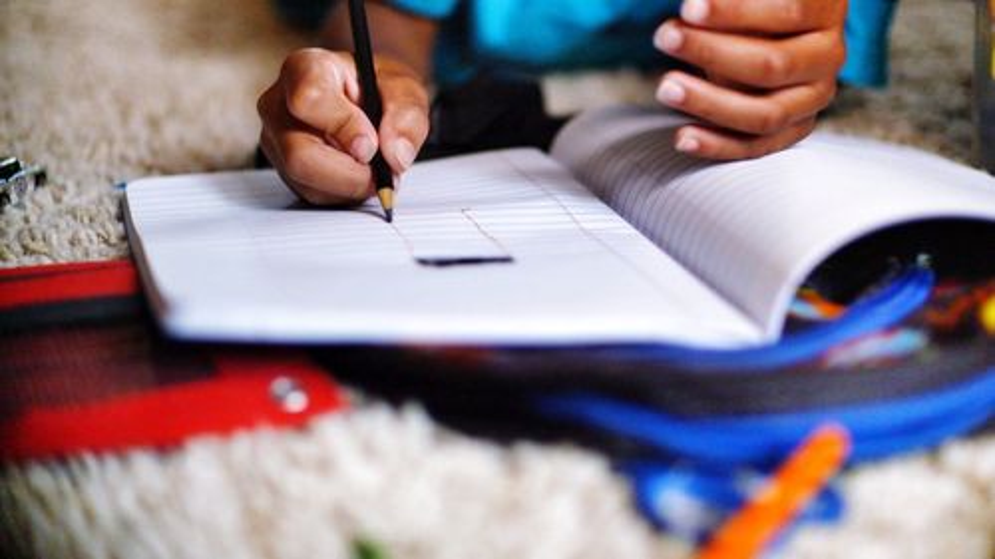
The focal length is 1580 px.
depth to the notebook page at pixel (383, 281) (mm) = 477
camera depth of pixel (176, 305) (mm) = 448
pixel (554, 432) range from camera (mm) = 449
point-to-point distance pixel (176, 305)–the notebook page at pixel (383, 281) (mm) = 64
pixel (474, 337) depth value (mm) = 452
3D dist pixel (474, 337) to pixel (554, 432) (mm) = 36
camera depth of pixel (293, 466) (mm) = 443
